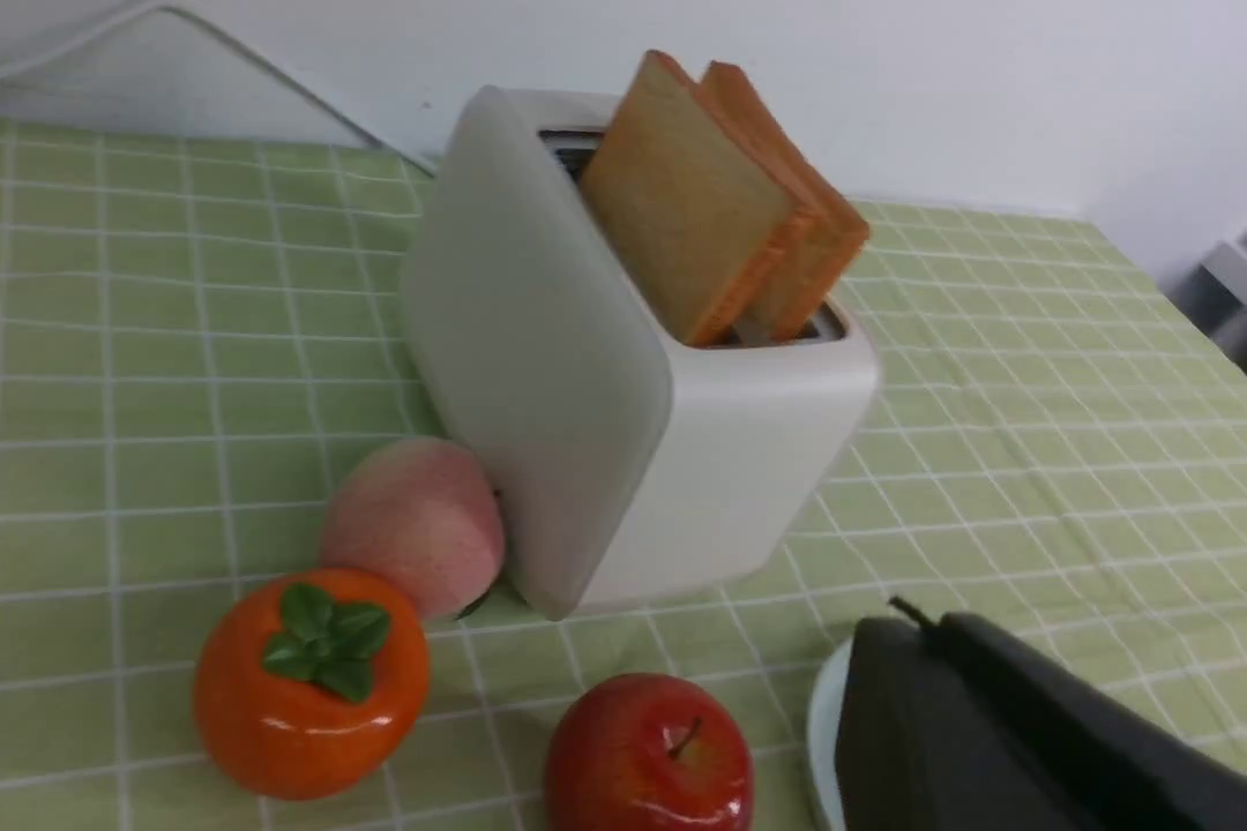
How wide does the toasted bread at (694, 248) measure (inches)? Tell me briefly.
About 2.7 inches.
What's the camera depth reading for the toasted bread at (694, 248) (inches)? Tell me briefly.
Maybe 15.8 inches.
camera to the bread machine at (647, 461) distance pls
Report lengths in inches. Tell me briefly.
Its depth is about 15.1 inches.
